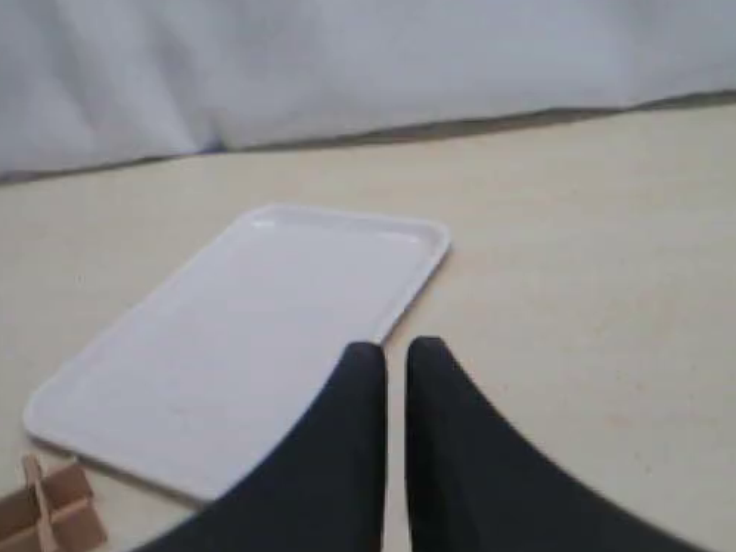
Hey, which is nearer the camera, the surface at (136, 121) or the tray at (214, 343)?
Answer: the tray at (214, 343)
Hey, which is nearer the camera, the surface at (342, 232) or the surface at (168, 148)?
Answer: the surface at (342, 232)
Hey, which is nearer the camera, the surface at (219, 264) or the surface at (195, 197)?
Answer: the surface at (219, 264)
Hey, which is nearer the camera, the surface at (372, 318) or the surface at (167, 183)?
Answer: the surface at (372, 318)
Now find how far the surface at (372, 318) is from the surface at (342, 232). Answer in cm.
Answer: 12.0 centimeters
